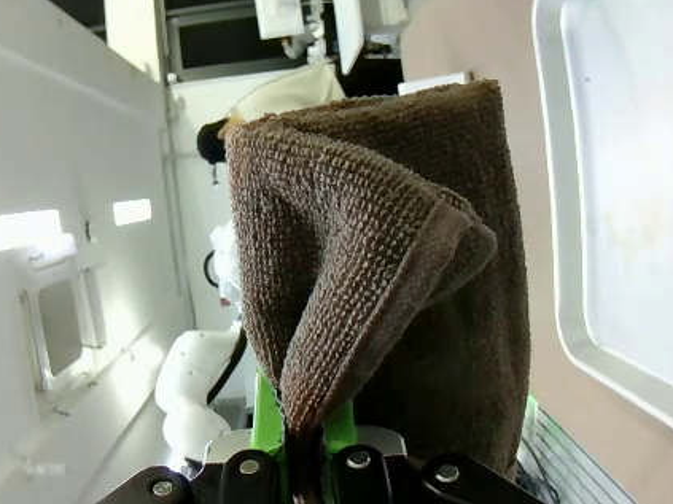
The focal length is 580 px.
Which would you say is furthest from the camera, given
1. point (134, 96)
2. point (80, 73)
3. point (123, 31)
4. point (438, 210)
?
point (123, 31)

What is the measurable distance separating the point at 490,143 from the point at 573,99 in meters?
0.425

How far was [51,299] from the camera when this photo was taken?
3.081m

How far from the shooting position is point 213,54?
6028mm

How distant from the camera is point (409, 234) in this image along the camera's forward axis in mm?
107

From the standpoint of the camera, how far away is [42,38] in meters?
3.204

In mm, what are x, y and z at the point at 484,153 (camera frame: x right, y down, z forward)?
(38, -24, 142)

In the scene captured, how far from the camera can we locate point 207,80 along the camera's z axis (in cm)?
604.7

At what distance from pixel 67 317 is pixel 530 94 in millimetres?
3272

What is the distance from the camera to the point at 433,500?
9.6cm

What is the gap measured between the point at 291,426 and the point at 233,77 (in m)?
6.360

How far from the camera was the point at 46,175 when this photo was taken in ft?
10.436

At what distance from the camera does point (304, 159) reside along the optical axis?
4.65 inches

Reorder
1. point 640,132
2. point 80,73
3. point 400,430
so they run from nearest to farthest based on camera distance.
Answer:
point 400,430 → point 640,132 → point 80,73

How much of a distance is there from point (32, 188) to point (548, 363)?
10.123 feet

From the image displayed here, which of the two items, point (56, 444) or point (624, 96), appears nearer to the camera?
point (624, 96)

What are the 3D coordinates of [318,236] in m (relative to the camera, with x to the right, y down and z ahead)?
(-0.004, -0.003, 0.122)

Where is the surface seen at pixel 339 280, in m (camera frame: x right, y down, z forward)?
(0.001, 0.006, 0.113)

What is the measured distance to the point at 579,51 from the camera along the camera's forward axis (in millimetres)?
478

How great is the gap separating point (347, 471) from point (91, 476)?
145.49 inches

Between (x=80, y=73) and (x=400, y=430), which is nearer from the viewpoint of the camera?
(x=400, y=430)

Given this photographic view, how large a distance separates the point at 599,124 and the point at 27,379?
2.955 metres

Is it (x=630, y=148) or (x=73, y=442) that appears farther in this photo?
(x=73, y=442)
